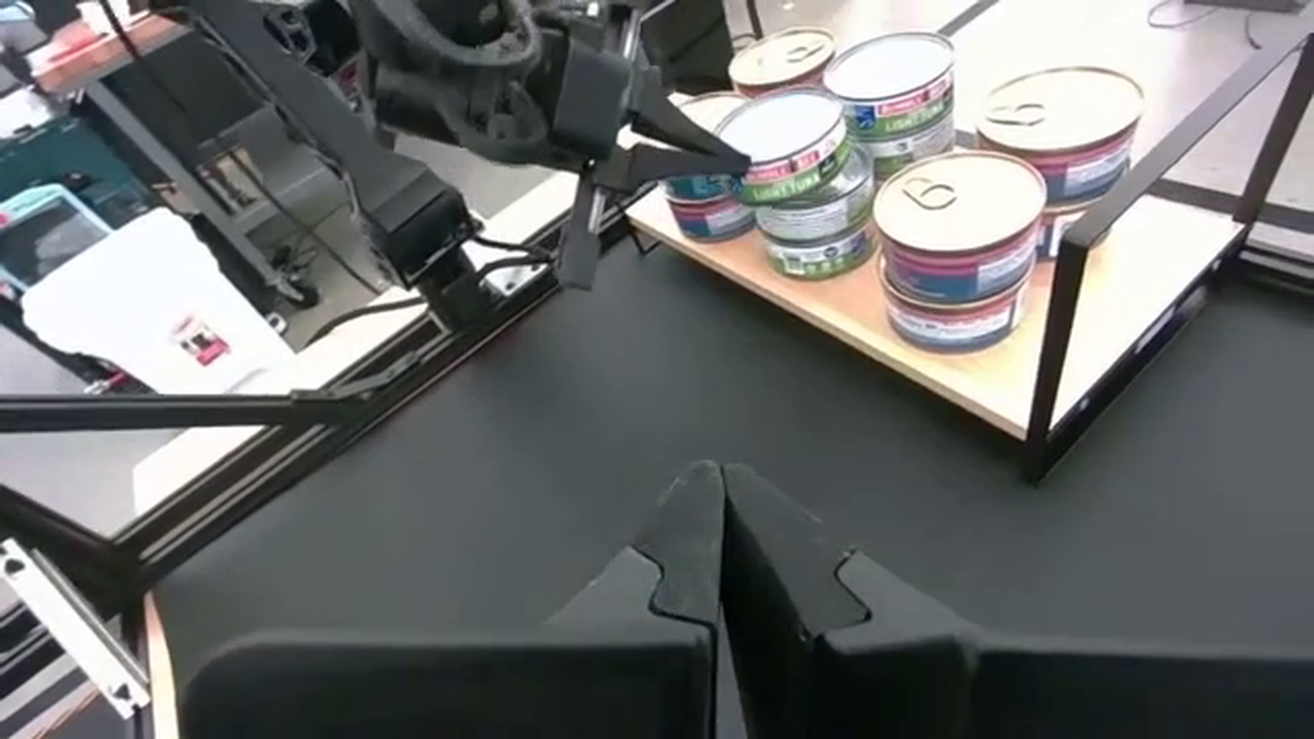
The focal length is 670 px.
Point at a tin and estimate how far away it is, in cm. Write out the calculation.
Location: (892, 74)
Edge pixels: (826, 86), (951, 86)
Apparent size = 951 - 826 = 125 px
Physical size ~ 8.1 cm
Distance = focal length * physical size / apparent size = 670 * 8.1 / 125 = 43.4 cm
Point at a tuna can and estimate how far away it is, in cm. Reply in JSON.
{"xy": [1060, 120], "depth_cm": 37.7}
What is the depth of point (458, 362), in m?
0.606
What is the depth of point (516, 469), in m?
0.502
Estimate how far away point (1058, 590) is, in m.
0.335
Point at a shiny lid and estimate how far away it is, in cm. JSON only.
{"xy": [959, 202], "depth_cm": 35.8}
